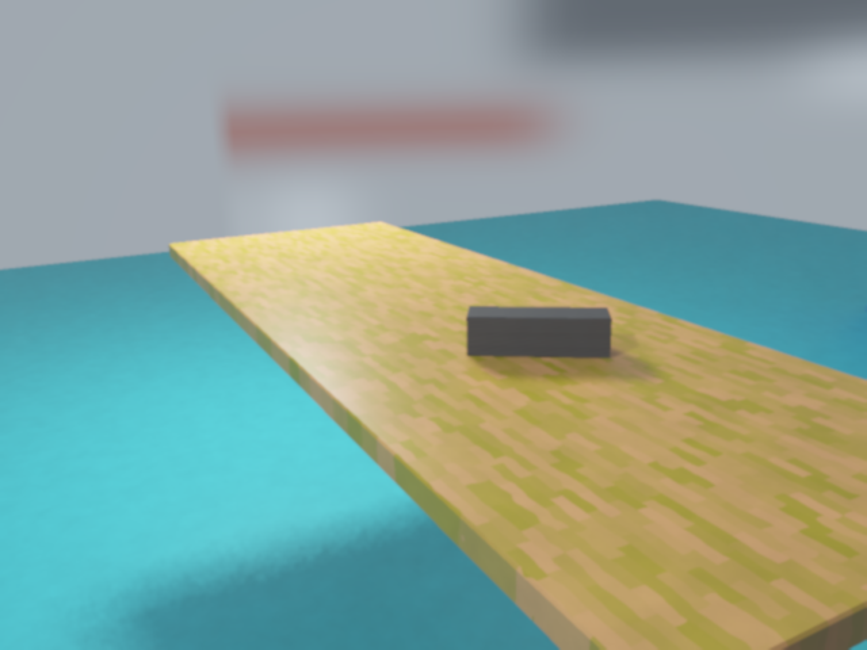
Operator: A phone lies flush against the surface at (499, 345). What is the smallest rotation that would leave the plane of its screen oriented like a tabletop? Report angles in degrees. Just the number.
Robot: 90
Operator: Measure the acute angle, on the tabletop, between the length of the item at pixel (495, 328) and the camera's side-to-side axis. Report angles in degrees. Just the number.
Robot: 6
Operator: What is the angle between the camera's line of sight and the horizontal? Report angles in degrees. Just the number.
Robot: 17
